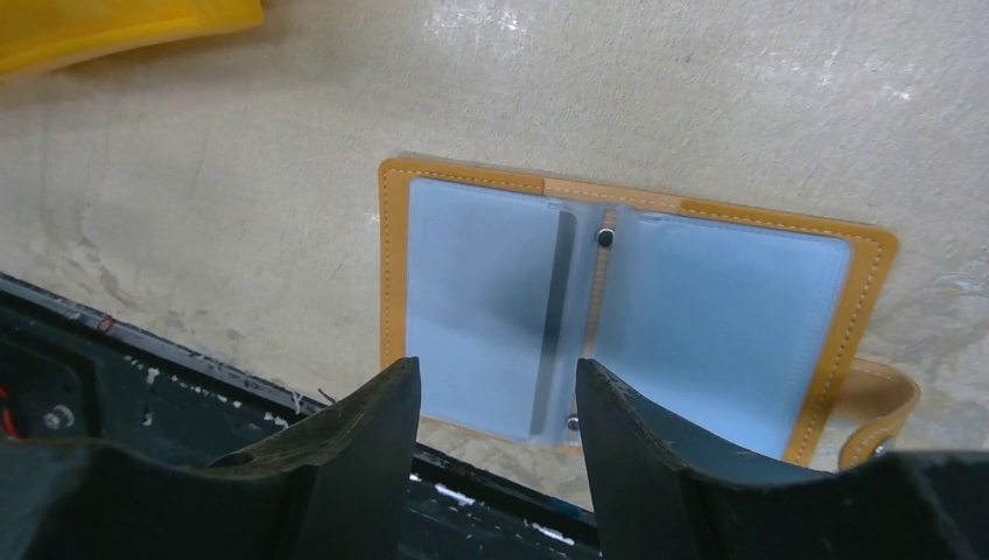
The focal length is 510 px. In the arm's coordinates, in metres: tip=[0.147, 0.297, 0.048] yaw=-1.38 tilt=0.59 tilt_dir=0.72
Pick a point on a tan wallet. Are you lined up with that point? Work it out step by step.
Tan wallet: pixel (547, 271)
Spot straight below the gripper: (528, 335)
Error right in the image ≈ 0.007 m
Error up in the image ≈ 0.024 m
Image right, in the arm's axes = (cos(yaw), sin(yaw)) = (cos(-1.38), sin(-1.38)) = (0.190, -0.982)
Image up, in the arm's axes = (-sin(yaw), cos(yaw)) = (0.982, 0.190)
Move = error right * image right + error up * image up = 0.007 * (0.190, -0.982) + 0.024 * (0.982, 0.190) = (0.025, -0.002) m
Goal = tip + move = (0.147, 0.297) + (0.025, -0.002) = (0.172, 0.295) m
Length of the move = sqrt(0.025^2 + (-0.002)^2) = 0.025 m
Lined up (within 0.02 m)? 0.025 >= 0.02, so no
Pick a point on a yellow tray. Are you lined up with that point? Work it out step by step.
Yellow tray: pixel (56, 32)
Spot straight below the gripper: (528, 335)
Error right in the image ≈ -0.142 m
Error up in the image ≈ 0.098 m
Image right, in the arm's axes = (cos(yaw), sin(yaw)) = (cos(-1.38), sin(-1.38)) = (0.190, -0.982)
Image up, in the arm's axes = (-sin(yaw), cos(yaw)) = (0.982, 0.190)
Move = error right * image right + error up * image up = -0.142 * (0.190, -0.982) + 0.098 * (0.982, 0.190) = (0.069, 0.158) m
Goal = tip + move = (0.147, 0.297) + (0.069, 0.158) = (0.216, 0.455) m
Length of the move = sqrt(0.069^2 + 0.158^2) = 0.172 m
Lined up (within 0.02 m)? 0.172 >= 0.02, so no
